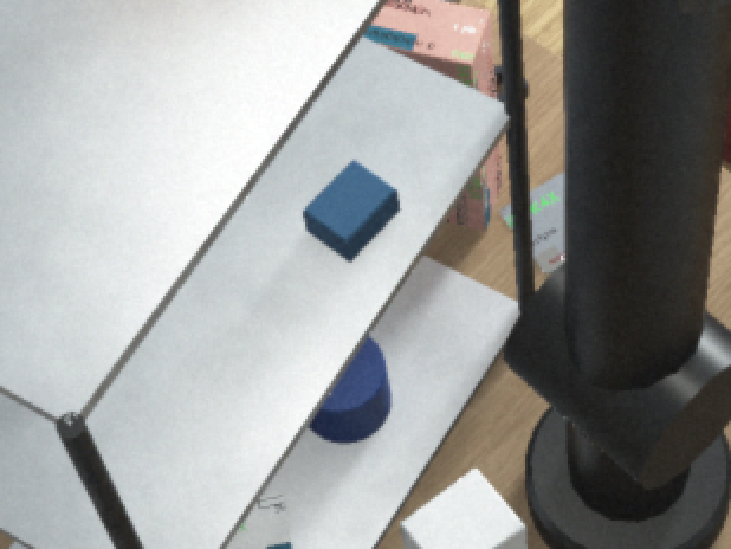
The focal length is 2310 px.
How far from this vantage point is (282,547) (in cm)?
131.3

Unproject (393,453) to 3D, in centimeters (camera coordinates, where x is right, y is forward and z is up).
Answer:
(1.6, 133.5, -10.3)

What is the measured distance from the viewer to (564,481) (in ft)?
4.229

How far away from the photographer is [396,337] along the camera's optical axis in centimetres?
137.0

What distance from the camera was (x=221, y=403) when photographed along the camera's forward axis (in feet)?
3.650

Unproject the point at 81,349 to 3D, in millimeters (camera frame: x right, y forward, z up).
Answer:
(-108, 882, -28)

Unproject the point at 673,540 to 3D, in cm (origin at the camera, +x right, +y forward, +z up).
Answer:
(16.9, 126.7, -14.6)

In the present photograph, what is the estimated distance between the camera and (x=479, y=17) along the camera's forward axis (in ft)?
4.126

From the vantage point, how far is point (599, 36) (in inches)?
34.38

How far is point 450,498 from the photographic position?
4.183 feet

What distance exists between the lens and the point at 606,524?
4.183 feet

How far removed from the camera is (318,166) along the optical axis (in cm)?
117.0
